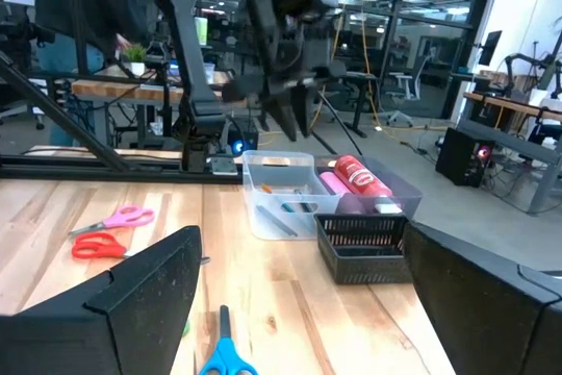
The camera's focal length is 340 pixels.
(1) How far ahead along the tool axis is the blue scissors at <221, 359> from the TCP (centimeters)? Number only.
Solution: 14.1
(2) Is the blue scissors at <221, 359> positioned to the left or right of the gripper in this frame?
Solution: left
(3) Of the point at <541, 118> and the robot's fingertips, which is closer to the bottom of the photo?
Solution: the robot's fingertips
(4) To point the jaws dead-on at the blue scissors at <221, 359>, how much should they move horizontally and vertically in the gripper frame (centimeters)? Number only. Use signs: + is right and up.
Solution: -6.5, -20.7
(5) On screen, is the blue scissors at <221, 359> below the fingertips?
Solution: yes
